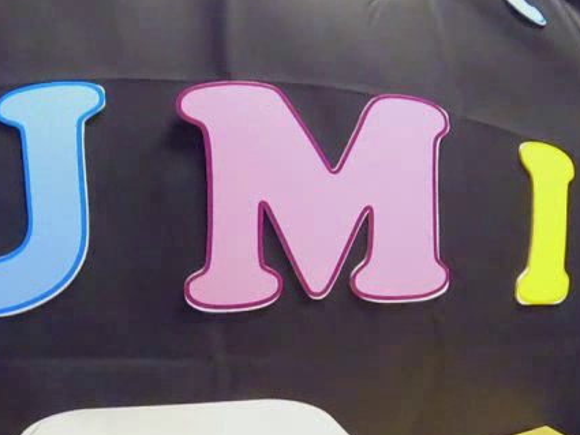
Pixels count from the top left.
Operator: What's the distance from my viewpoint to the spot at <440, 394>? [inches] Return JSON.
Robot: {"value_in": 23.8}
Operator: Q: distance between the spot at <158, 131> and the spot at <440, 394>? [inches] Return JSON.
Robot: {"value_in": 22.9}
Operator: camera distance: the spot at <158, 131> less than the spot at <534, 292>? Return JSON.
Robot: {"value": true}
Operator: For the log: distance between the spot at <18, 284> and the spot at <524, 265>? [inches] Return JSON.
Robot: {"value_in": 28.6}
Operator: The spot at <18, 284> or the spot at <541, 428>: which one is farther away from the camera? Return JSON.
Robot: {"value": "spot at <541, 428>"}
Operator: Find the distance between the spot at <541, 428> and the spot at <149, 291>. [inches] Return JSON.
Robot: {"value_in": 31.9}
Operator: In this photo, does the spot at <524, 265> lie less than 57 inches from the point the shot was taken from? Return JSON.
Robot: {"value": true}
